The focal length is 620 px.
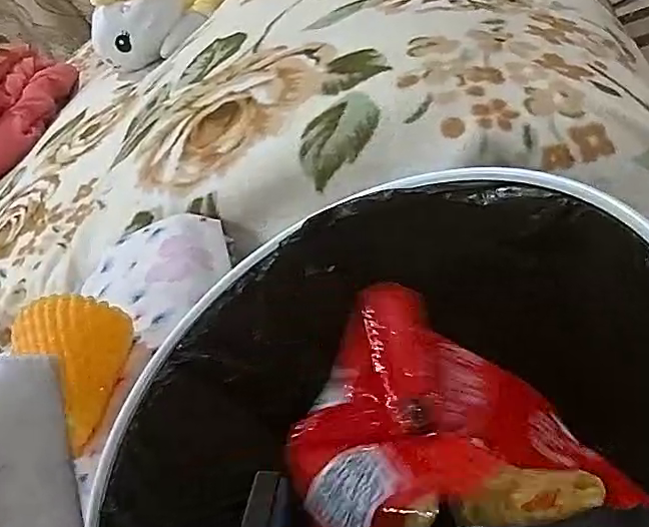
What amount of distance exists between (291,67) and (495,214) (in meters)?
0.28

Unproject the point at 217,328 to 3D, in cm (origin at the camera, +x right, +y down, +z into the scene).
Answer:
(-4.2, 2.5, 23.8)

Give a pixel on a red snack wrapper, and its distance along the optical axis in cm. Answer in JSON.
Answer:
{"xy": [424, 427], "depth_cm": 12.1}

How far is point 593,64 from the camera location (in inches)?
15.20

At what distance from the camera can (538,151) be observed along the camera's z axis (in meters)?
0.34

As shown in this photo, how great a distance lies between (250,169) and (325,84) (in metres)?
0.08

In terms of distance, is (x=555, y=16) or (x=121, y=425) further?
(x=555, y=16)

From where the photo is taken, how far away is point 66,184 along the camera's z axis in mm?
626

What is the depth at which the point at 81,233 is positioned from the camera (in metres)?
0.52

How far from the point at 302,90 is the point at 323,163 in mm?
64

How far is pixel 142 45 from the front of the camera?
750 mm

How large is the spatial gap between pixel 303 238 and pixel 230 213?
8.04 inches

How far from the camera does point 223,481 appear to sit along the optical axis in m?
0.23

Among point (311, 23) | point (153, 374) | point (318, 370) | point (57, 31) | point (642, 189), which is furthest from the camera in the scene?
point (57, 31)

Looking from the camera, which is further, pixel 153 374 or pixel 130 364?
pixel 130 364

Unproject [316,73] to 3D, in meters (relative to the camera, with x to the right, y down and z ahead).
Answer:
(-0.005, -0.132, 0.416)

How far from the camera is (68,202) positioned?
0.60 meters

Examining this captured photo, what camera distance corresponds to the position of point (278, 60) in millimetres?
456
